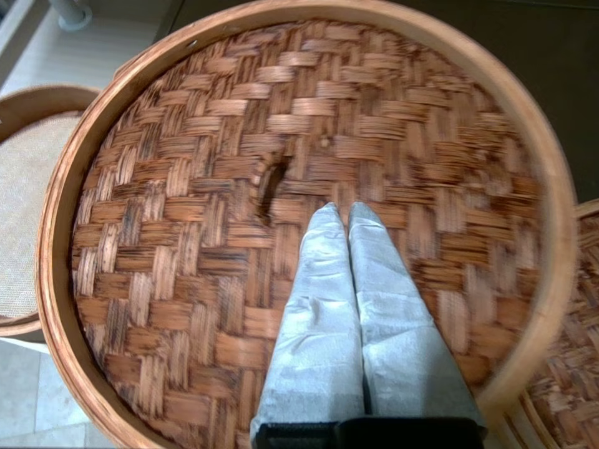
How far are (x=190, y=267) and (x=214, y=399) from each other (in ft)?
0.213

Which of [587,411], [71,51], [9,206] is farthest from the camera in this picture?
[71,51]

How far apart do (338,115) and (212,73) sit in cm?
8.9

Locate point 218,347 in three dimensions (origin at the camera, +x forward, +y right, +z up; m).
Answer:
(0.191, -0.038, -0.058)

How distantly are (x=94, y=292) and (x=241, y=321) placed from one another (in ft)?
0.286

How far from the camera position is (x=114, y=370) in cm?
20.1

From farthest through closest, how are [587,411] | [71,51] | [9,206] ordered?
[71,51] → [9,206] → [587,411]

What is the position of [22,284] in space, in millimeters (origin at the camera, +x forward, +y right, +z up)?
(403, -276, -60)

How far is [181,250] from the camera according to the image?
21.2 cm

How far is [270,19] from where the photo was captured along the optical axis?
0.254 m

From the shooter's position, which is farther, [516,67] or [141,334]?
[516,67]

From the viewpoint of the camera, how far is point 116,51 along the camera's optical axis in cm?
64.7

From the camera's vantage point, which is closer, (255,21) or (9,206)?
(255,21)

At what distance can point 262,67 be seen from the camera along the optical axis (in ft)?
0.806

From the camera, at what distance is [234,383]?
0.185 metres

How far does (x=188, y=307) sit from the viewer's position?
0.201m

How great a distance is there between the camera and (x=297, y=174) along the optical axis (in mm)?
212

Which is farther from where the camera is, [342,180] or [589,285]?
[589,285]

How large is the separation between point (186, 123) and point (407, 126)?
0.129 meters

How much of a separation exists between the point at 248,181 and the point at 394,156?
7.9 centimetres

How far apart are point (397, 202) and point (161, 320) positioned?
0.132 metres

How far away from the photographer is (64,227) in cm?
23.3

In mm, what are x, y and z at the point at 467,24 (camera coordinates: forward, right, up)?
(567, 241, 288)
